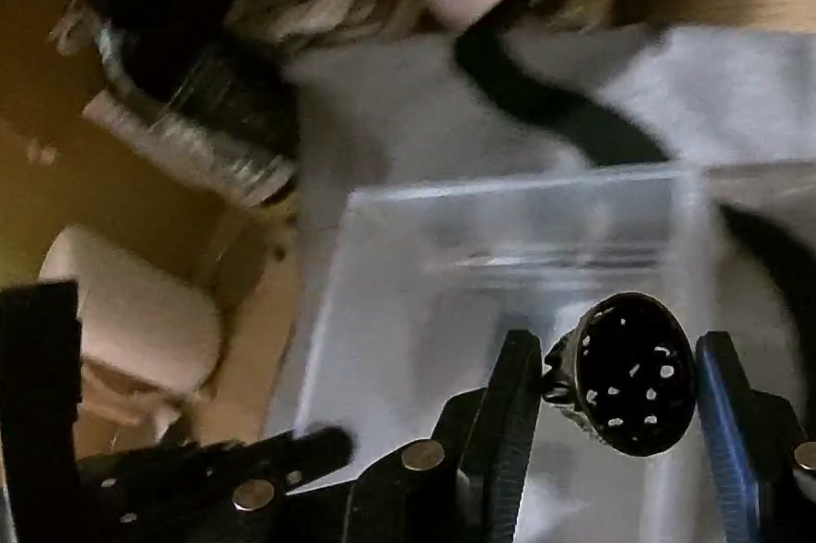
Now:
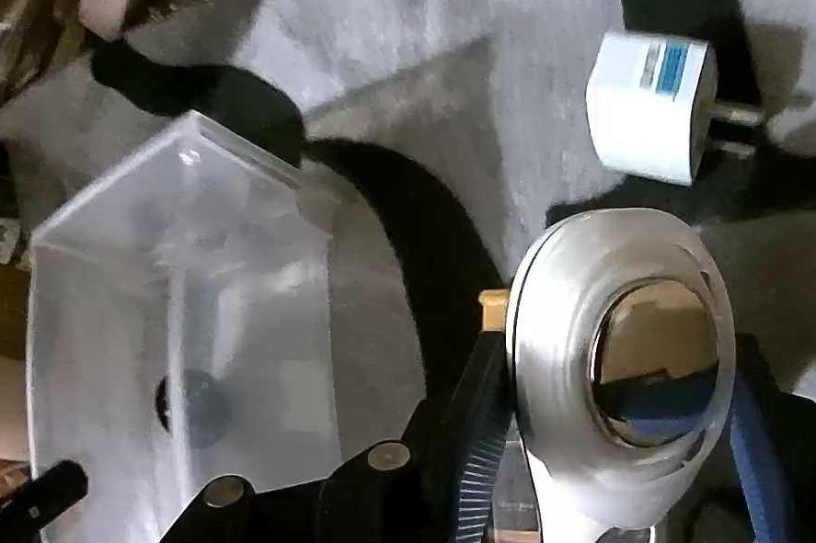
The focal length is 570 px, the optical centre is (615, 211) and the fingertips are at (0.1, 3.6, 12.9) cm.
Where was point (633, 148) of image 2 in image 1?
out of view
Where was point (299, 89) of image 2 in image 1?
[682, 146]
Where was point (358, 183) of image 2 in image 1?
[751, 246]
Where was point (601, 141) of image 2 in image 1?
out of view
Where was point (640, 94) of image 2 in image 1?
out of view
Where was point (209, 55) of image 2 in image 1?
[578, 82]
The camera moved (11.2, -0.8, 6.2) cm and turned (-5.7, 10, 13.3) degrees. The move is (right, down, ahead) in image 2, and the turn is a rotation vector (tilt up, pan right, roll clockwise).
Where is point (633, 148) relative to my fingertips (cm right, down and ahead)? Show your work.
Same point in image 1: out of view, so can't triangulate
Depth by eye ≈ 14.9 cm
Right of the camera = (x - centre x) · depth / focal length = (633 - 615) · 14.9 / 570 = 0.5 cm
Down from the camera = (y - centre y) · depth / focal length = (148 - 211) · 14.9 / 570 = -1.6 cm
Offset = (right, down, depth) - fingertips = (0.5, -1.6, 14.9) - (0.1, 3.6, 12.9) = (0.4, -5.2, 2.0) cm
Would the fingertips close on that exact spot? no
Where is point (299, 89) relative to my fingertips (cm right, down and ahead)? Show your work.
Same point in image 1: (682, 146)
Lens distortion: too large to triangulate
Depth by eye ≈ 21.9 cm
Right of the camera ≈ -13.9 cm
Down from the camera ≈ -5.4 cm
Offset = (right, down, depth) - fingertips = (-13.9, -5.4, 21.9) - (0.1, 3.6, 12.9) = (-14.0, -9.0, 9.0) cm
Would the fingertips close on that exact spot? no
